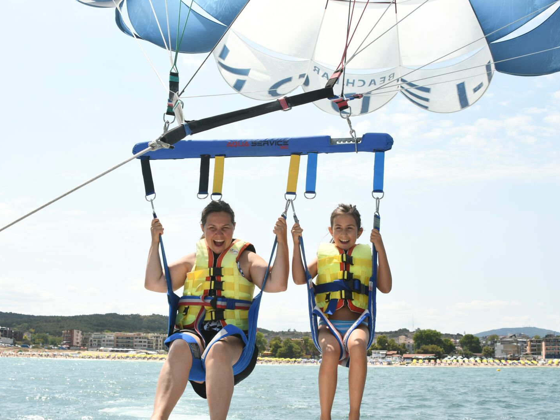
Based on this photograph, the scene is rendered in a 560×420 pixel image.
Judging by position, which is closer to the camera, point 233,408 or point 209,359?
point 209,359

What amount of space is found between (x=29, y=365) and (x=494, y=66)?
8087cm

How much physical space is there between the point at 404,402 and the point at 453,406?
1.78m

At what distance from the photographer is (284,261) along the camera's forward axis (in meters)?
3.26

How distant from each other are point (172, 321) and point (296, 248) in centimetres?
87

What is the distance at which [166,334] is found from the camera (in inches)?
142

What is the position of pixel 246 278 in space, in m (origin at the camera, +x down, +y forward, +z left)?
(0.42, 3.42, 0.20)

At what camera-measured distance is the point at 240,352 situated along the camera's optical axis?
305 centimetres

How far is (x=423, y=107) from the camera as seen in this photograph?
19.5 ft

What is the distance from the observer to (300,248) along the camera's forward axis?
11.5 feet

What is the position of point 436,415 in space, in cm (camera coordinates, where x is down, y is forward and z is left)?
(481, 1304, -366)

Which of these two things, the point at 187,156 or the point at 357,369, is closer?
the point at 357,369

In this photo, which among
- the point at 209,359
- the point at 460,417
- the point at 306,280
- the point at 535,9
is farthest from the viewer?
the point at 460,417

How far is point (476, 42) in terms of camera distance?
575 cm

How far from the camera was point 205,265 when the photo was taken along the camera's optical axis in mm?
3455

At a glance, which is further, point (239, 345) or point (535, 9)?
point (535, 9)

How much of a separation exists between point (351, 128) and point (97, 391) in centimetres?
2126

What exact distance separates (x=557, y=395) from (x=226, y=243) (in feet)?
82.6

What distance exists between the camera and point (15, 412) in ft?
40.4

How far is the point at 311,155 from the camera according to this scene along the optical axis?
369 cm

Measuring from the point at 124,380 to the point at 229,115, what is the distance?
3688 centimetres

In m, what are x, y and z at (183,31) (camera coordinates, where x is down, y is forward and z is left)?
(-1.43, 4.50, 0.77)

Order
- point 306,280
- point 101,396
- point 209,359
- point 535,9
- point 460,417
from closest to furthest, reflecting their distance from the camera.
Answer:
point 209,359
point 306,280
point 535,9
point 460,417
point 101,396
